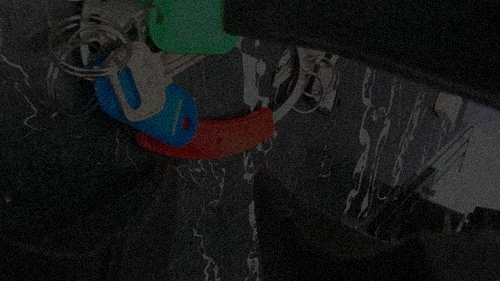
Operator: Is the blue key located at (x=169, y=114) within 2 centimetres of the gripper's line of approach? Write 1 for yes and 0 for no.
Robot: 0
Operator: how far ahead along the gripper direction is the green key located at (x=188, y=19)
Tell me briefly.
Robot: Approximately 2.6 centimetres.
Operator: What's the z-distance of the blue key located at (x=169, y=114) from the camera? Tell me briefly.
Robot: Looks like 12.3 centimetres.
